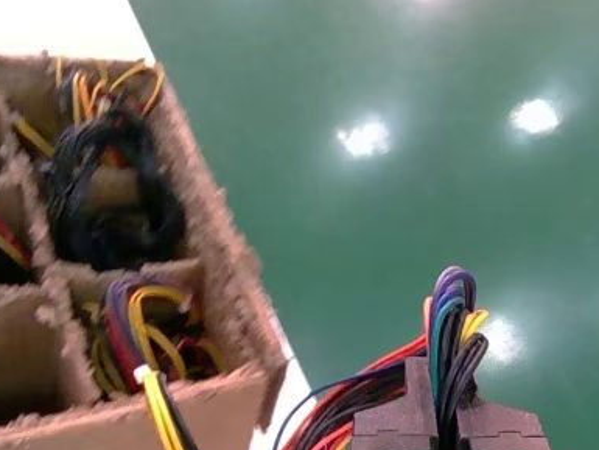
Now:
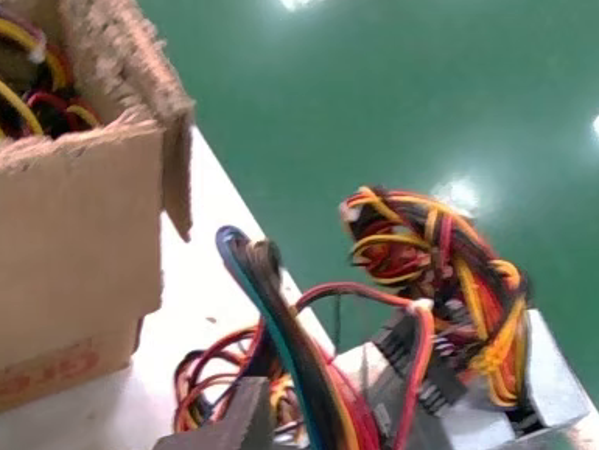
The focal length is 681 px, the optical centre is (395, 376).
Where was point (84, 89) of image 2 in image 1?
[211, 329]
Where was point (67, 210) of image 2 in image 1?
[195, 428]
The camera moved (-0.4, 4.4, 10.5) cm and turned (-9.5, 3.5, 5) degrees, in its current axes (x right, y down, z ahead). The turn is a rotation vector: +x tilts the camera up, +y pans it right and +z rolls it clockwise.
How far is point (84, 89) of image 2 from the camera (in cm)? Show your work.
Same point in image 1: (211, 329)
Lens distortion: small
Without the rotation = (211, 329) rotated by (9.5, -3.5, -5) degrees = (152, 230)
Shift in y = 230 - 89 = 141 px
Pixels from centre = 230 - 376 = -146 px
Depth = (focal length · move down - pixels from centre · move ahead) / shift = (681 · 4.4 - (-146) · 10.5) / 141 = (2996.4 - (-1533)) / 141 = 4529.4 / 141 = 32.1 cm
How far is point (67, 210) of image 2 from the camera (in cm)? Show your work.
Same point in image 1: (195, 428)
Lens distortion: small
Without the rotation = (195, 428) rotated by (9.5, -3.5, -5) degrees = (150, 334)
Shift in y = 334 - 210 = 124 px
Pixels from centre = 334 - 376 = -42 px
Depth = (focal length · move down - pixels from centre · move ahead) / shift = (681 · 4.4 - (-42) · 10.5) / 124 = (2996.4 - (-441)) / 124 = 3437.4 / 124 = 27.7 cm
